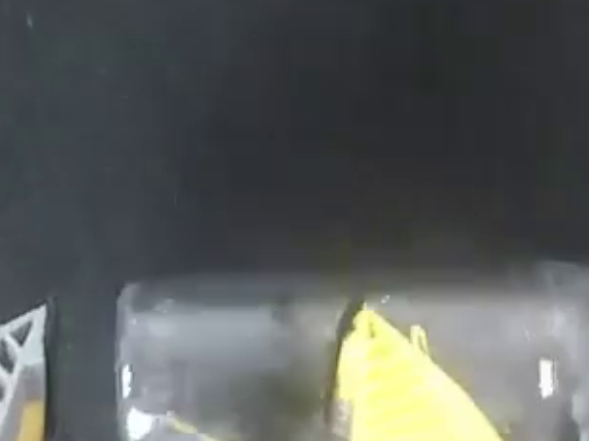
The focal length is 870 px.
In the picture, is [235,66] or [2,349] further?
[235,66]

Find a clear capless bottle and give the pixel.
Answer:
(244,372)

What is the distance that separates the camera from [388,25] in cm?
20.7

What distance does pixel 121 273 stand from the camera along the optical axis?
19.7 cm

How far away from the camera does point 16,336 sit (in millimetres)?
119

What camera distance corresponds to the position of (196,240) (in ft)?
0.651

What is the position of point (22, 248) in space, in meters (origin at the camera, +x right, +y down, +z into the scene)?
(-0.063, 0.007, 0.197)

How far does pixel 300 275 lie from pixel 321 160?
0.027 meters

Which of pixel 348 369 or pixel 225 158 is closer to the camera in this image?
pixel 348 369

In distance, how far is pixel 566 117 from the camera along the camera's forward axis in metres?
0.206

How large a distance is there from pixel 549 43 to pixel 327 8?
4.9 cm

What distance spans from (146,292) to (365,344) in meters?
0.079

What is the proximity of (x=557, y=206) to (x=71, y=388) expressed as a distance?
0.375ft

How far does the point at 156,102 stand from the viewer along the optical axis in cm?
20.3

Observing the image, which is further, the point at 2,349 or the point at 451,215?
the point at 451,215

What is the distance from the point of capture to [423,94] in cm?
20.5

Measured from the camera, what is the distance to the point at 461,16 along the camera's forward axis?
20.8 cm

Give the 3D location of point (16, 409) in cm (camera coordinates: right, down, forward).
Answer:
(-3.5, 2.4, 10.8)
